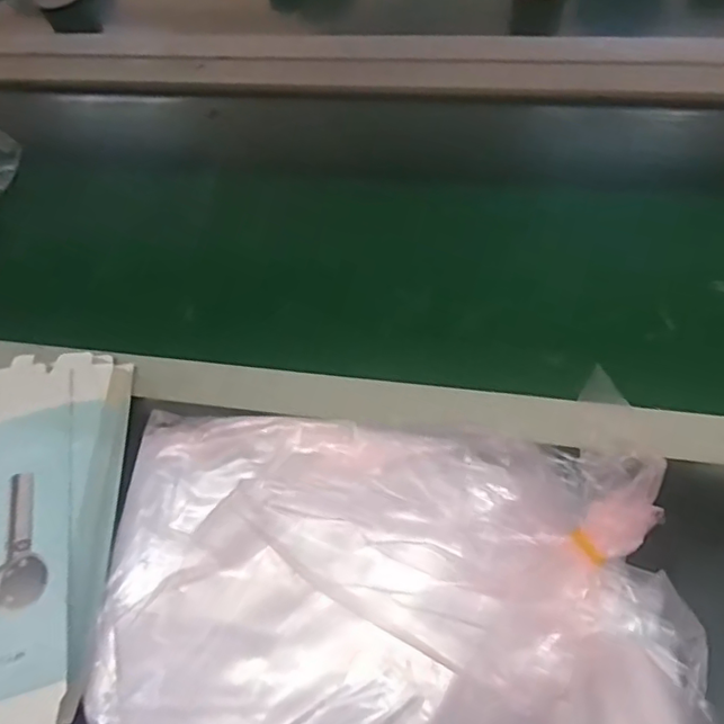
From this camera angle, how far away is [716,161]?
0.467 meters

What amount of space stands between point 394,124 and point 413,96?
4.4cm

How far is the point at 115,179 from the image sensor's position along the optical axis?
22.30 inches

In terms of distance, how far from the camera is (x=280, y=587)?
0.356m

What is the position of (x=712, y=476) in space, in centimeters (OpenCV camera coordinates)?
(20.7, 6.7, 37.2)

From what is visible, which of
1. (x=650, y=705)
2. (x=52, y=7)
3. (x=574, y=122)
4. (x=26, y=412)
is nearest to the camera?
(x=650, y=705)

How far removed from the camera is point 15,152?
58.5cm

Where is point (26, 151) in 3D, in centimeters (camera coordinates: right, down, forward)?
(-30.4, -19.2, 59.2)

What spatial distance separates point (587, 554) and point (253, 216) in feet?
1.175

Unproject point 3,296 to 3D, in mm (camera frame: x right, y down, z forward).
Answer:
(-284, -53, 528)

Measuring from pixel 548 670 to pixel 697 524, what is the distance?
12.3 cm

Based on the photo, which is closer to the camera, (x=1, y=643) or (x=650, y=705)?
(x=650, y=705)

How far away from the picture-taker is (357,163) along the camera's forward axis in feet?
1.728

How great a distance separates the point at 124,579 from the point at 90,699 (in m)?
0.058

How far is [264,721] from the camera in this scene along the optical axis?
326 millimetres

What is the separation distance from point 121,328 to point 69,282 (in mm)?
58

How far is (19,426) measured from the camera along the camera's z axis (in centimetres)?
42.7

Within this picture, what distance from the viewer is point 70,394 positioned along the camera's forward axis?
433mm

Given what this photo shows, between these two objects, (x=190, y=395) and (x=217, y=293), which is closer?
(x=190, y=395)

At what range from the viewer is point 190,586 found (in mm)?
353

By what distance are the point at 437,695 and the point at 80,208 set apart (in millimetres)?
472

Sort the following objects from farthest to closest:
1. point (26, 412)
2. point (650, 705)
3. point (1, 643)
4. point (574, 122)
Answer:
point (574, 122)
point (26, 412)
point (1, 643)
point (650, 705)

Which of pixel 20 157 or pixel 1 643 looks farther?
pixel 20 157
